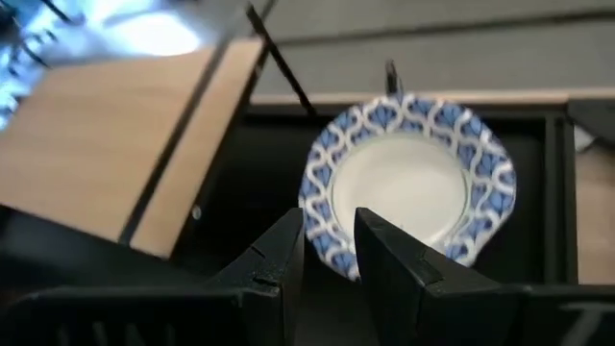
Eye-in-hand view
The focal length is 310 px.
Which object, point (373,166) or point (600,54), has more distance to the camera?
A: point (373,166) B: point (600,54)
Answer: B
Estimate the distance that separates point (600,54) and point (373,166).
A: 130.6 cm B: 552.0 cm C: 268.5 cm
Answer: A
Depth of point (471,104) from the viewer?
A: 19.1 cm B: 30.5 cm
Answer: B
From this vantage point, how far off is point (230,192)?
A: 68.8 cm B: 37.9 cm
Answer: B
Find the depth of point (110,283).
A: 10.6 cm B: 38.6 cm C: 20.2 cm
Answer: B
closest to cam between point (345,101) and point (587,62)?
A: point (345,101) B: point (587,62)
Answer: A
